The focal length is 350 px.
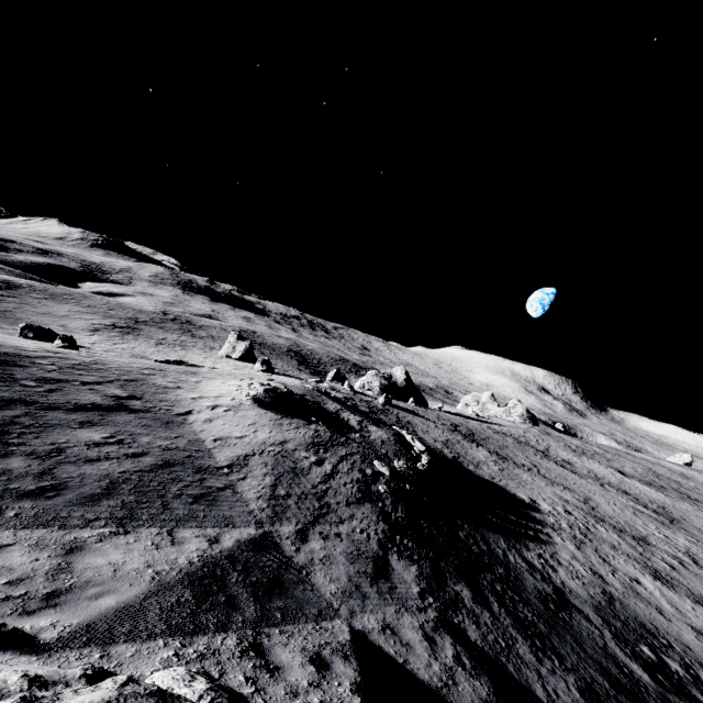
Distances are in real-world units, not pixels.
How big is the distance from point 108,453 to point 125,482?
5.95 ft

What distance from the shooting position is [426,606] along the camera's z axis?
34.2ft

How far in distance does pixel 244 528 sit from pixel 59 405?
8656 mm

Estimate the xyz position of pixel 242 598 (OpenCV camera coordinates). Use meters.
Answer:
(-2.20, 4.97, 7.08)

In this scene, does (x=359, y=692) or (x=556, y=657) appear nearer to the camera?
(x=359, y=692)

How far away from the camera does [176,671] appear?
348cm

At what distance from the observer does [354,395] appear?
4309 cm

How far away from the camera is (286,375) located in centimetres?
5228

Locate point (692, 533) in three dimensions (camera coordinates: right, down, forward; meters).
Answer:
(33.11, 17.65, 34.12)

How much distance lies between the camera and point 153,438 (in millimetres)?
13297

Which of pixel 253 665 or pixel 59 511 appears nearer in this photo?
pixel 253 665

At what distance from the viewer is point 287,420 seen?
68.2 ft

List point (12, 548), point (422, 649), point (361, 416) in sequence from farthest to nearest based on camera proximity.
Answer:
point (361, 416)
point (422, 649)
point (12, 548)

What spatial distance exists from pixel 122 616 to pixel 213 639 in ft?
4.65

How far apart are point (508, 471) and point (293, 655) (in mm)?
33419

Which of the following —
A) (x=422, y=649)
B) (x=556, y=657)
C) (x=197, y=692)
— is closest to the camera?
(x=197, y=692)

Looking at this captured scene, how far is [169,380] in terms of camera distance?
72.8 ft

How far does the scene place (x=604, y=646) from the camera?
12594 millimetres

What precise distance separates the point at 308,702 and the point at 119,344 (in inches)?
2143

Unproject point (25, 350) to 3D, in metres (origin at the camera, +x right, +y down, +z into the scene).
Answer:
(-16.72, -0.03, 18.05)

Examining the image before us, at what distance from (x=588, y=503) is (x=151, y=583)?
125 feet

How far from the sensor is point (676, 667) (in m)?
13.0

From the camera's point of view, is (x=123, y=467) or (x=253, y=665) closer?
(x=253, y=665)
